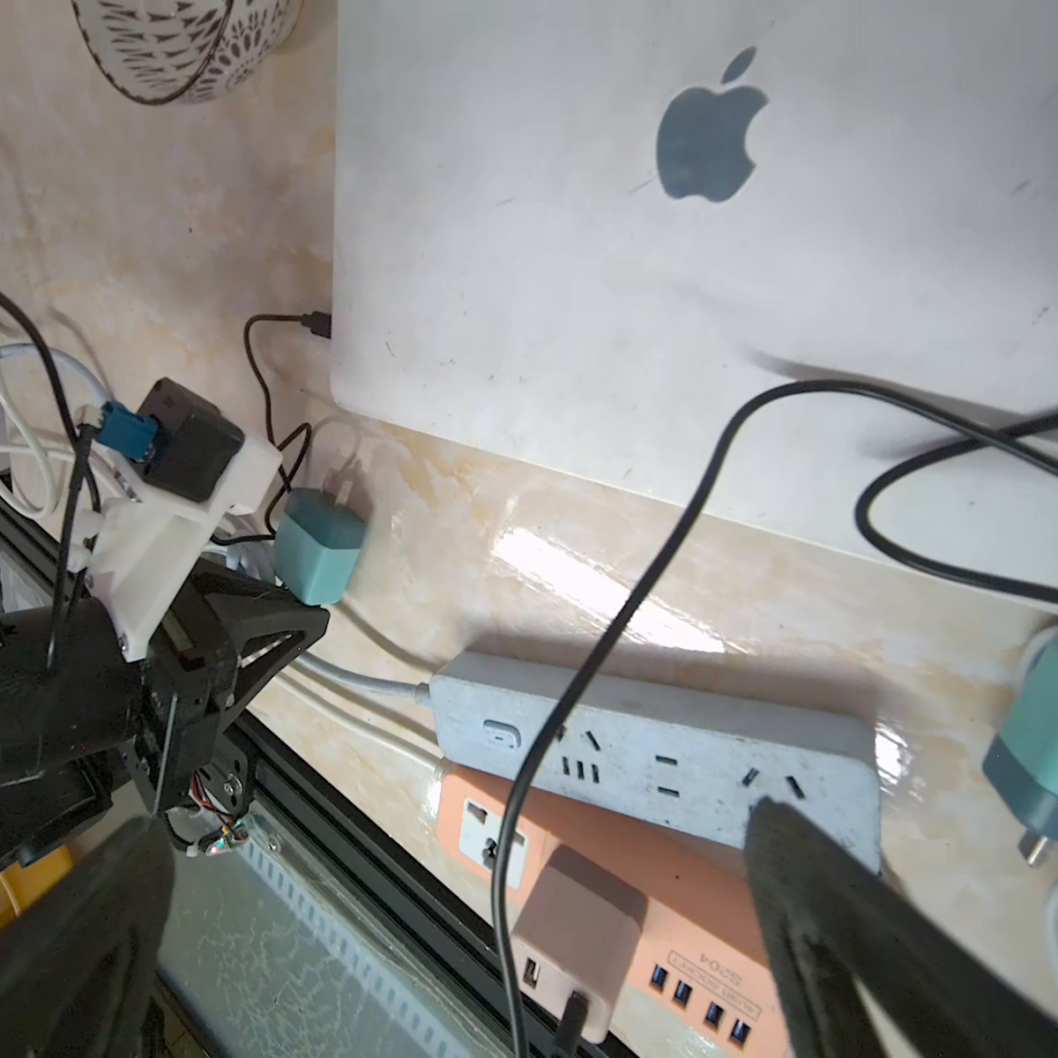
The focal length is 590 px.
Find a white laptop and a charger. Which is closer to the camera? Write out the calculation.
White laptop: pixel (818, 274), depth ≈ 17.3 cm
Charger: pixel (318, 552), depth ≈ 29.1 cm
Compare the depths: 17.3 < 29.1
Closer to the camera: white laptop
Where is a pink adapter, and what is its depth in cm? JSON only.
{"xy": [579, 926], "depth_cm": 22.5}
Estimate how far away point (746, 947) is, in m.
0.224
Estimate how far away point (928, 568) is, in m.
0.172
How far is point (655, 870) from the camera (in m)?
0.248
